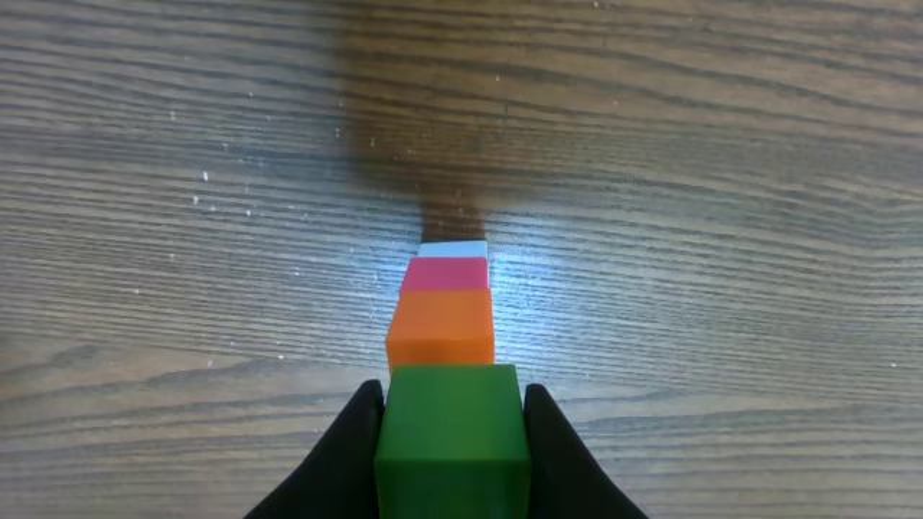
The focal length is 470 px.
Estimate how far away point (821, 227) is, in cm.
17.7
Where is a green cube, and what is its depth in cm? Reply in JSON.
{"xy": [449, 418], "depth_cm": 8.3}
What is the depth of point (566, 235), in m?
0.180
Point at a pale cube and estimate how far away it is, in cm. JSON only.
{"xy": [455, 248], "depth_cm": 17.4}
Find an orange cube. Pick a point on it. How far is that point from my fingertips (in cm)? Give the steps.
Where the fingertips would meet: pixel (460, 409), depth ≈ 9.9 cm
Orange cube: pixel (439, 330), depth ≈ 11.4 cm
Ahead = object depth − fingertip depth = 11.4 − 9.9 = 1.5 cm
Right of the fingertips ≈ -0.5 cm
Down from the fingertips ≈ -1.5 cm
Distance = √(ahead² + right² + down²) = √(1.5² + (-0.5)² + (-1.5)²) = 2.2 cm
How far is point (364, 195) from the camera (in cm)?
17.7
